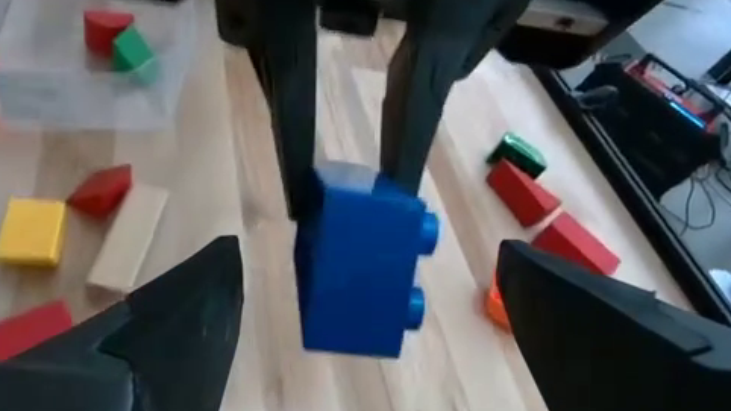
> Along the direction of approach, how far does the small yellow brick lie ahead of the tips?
About 15.0 centimetres.
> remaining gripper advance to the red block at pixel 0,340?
Something like 9.1 centimetres.
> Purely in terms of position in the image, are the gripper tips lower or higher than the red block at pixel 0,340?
The gripper tips are higher in the image.
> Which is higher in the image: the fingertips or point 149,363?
In the image, the fingertips appear higher than point 149,363.
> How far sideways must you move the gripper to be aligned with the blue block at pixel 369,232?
Roughly 0.3 centimetres left.
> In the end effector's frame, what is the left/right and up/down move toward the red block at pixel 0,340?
Go 16.5 centimetres left and 9.8 centimetres down.
